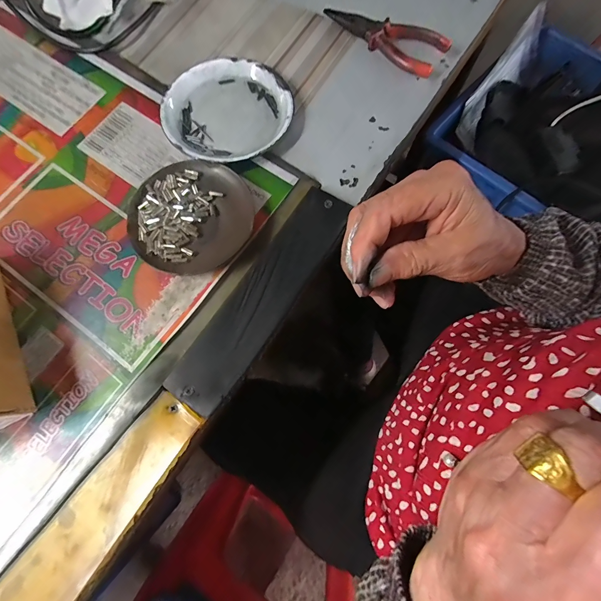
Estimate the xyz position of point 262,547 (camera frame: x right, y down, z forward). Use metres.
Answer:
(-0.096, 0.624, 0.806)

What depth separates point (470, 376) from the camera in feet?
0.979

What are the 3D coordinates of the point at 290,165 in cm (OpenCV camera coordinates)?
(-1.1, -14.1, 33.3)

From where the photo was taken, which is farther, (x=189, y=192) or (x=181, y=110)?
(x=181, y=110)

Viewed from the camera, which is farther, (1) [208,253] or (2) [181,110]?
(2) [181,110]

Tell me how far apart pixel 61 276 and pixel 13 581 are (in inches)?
9.46

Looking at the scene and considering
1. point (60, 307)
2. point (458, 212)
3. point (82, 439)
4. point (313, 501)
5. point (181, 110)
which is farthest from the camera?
point (313, 501)

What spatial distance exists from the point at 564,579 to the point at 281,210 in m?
0.293

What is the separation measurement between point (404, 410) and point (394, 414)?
0.018 m

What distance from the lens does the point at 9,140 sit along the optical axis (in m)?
0.343

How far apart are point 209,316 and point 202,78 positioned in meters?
0.270

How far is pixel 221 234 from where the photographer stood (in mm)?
300

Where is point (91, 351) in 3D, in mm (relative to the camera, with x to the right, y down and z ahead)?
(-184, 45, 282)

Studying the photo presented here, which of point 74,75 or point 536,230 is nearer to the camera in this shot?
point 536,230

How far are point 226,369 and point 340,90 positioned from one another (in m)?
0.318

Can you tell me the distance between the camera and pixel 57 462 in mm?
256

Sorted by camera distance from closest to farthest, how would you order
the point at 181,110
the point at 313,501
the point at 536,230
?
the point at 536,230, the point at 181,110, the point at 313,501

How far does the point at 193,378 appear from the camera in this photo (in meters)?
0.265

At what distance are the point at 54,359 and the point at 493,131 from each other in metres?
0.620

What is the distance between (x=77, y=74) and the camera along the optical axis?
365 millimetres

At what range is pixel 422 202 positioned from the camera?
0.565 feet

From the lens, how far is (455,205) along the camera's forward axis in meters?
0.175

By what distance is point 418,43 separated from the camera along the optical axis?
0.358m
